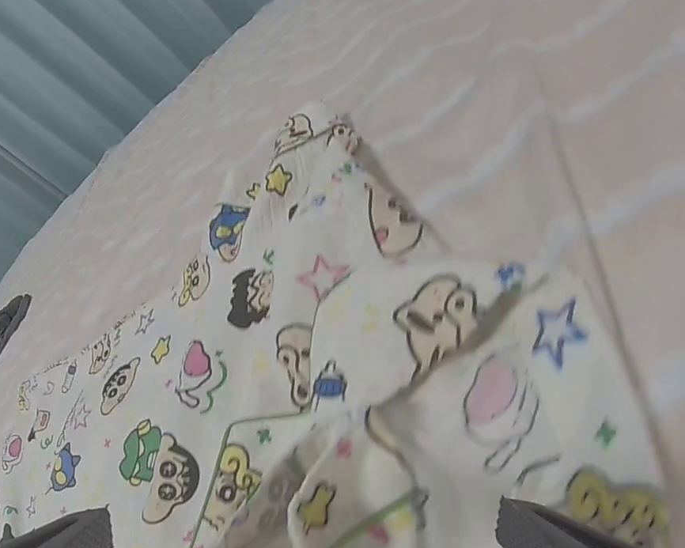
Which object has the greater depth, point (x=532, y=418) or point (x=523, y=249)?
Answer: Point (x=523, y=249)
Does the camera see point (x=141, y=260) at a greater distance than point (x=400, y=424)?
Answer: Yes
Q: distance between point (x=523, y=249) and point (x=659, y=334)?
Answer: 69 millimetres
Give me the range from the camera to point (x=135, y=174).
Answer: 717 millimetres
Less than 60 millimetres between the lens and point (x=659, y=334)?
Answer: No
How far is point (x=9, y=331) to point (x=532, y=418)?
Answer: 988 millimetres
What distance is point (x=9, y=331) from the camera at?
Answer: 716 millimetres
I'm wondering how far point (x=141, y=260) is from point (x=400, y=424).
Answer: 392 millimetres
